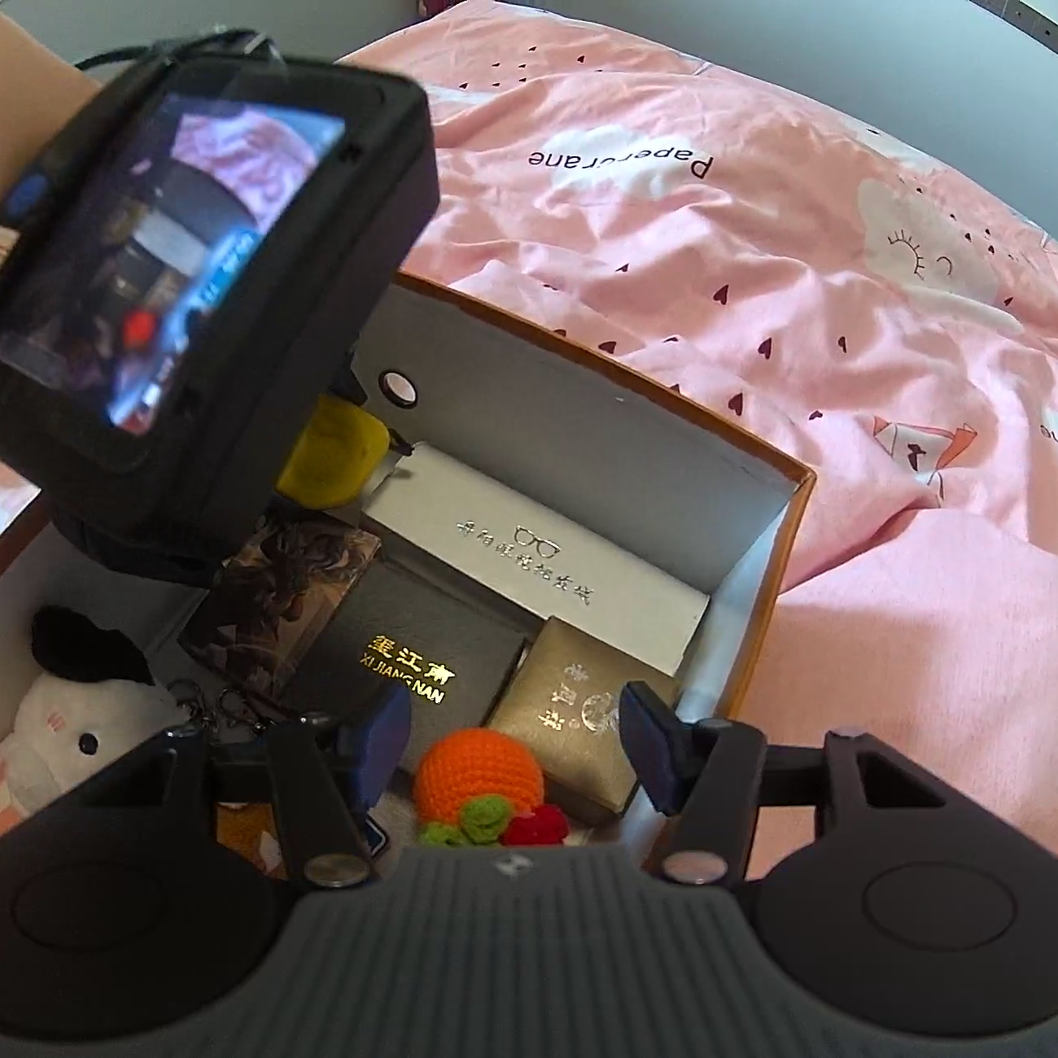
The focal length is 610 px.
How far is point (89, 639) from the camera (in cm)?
18.0
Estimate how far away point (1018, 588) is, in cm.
21.0
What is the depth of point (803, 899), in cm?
4.9
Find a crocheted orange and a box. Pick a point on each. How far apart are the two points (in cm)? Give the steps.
Crocheted orange: pixel (475, 762), depth ~ 18.3 cm
Box: pixel (548, 417), depth ~ 25.1 cm
Gap in the image plane ~ 12.4 cm
Depth gap = 25.1 - 18.3 = 6.8 cm
Total distance = sqrt(gap in the image plane**2 + depth gap**2) = sqrt(12.4**2 + 6.8**2) = 14.1 cm
